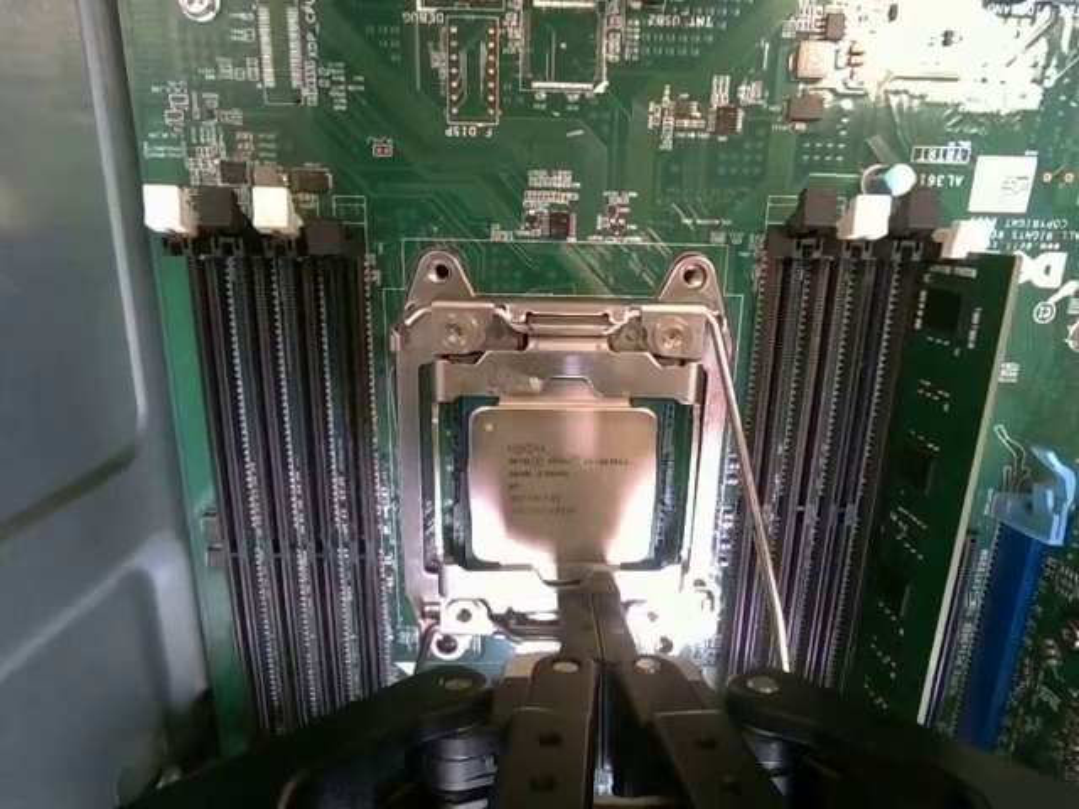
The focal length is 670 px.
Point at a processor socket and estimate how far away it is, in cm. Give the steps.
Position in the image: (560, 479)
Endpoints: (469, 491), (656, 491)
Size in the image = 656 - 469 = 187 px
Real size ≈ 4.3 cm
Depth = focal length * real size / size in the image = 670 * 4.3 / 187 = 15.4 cm
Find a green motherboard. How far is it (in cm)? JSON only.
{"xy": [575, 144], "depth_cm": 14.0}
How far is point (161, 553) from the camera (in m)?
0.157
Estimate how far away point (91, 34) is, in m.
0.127
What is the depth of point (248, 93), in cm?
13.6
